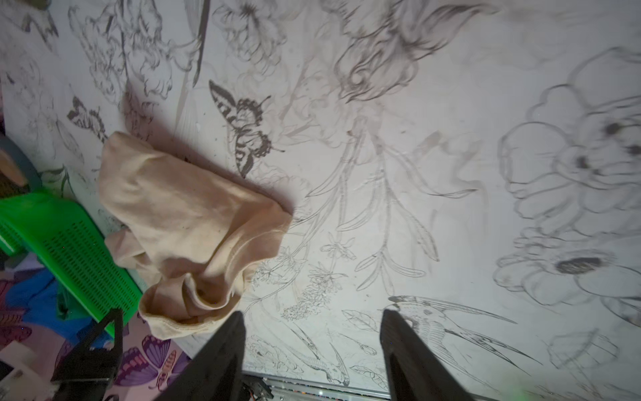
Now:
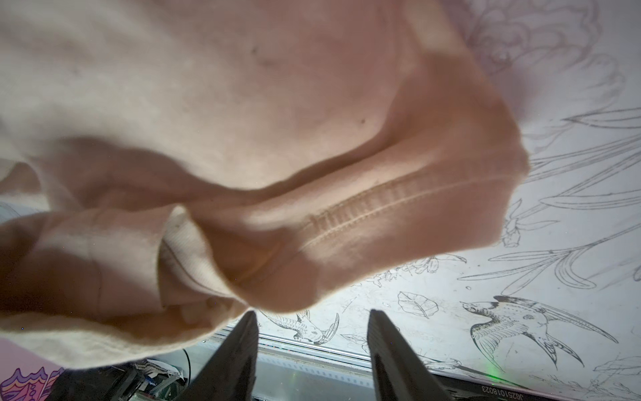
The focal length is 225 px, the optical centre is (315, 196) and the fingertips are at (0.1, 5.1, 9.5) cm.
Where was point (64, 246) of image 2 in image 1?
[160, 292]
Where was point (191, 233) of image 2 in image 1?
[192, 282]
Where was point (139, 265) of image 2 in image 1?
[178, 295]
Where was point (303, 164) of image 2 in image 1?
[213, 249]
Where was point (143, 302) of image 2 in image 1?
[182, 311]
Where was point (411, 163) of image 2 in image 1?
[236, 238]
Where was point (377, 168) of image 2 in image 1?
[229, 243]
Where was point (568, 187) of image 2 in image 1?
[338, 220]
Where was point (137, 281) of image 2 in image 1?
[178, 302]
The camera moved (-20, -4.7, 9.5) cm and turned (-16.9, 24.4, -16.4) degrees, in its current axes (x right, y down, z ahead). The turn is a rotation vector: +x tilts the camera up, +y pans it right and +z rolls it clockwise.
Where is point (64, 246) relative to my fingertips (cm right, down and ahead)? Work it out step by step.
In image 1: (160, 292)
Lens distortion: small
With the camera's turn undone = (160, 292) rotated by (16.9, -24.4, 16.4) degrees = (-62, 165)
Parallax in x = -62 - 64 = -126 px
Pixels from centre = -62 - 315 = -377 px
Depth = (focal length · move right - pixels from centre · move ahead) / parallax = (225 · (-20) - (-377) · 9.5) / (-126) = (-4500 - (-3581.5)) / (-126) = -918.5 / (-126) = 7.3 cm
Right of the camera = (x - centre x) · depth / focal length = (64 - 315) · 7.3 / 225 = -8.1 cm
Down from the camera = (y - centre y) · depth / focal length = (246 - 196) · 7.3 / 225 = 1.6 cm
Offset = (right, down, depth) - fingertips = (-8.1, 1.6, 7.3) - (0.1, 5.1, 9.5) = (-8.2, -3.5, -2.2) cm
Would the fingertips close on that exact spot? no
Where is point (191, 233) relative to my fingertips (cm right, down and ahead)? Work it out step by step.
In image 1: (192, 282)
Lens distortion: small
With the camera's turn undone = (192, 282) rotated by (16.9, -24.4, 16.4) degrees = (10, 164)
Parallax in x = 10 - 191 = -181 px
Pixels from centre = 10 - 315 = -305 px
Depth = (focal length · move right - pixels from centre · move ahead) / parallax = (225 · (-20) - (-305) · 9.5) / (-181) = (-4500 - (-2897.5)) / (-181) = -1602.5 / (-181) = 8.9 cm
Right of the camera ≈ -4.9 cm
Down from the camera ≈ 1.3 cm
Offset = (right, down, depth) - fingertips = (-4.9, 1.3, 8.9) - (0.1, 5.1, 9.5) = (-5.0, -3.8, -0.6) cm
Would the fingertips close on that exact spot? no
